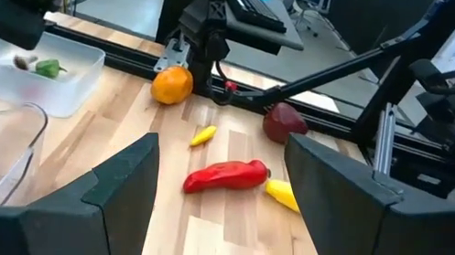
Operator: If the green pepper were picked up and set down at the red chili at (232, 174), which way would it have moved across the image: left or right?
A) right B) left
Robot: A) right
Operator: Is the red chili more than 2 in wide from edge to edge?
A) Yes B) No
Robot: B) No
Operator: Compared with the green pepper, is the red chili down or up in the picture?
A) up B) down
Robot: B) down
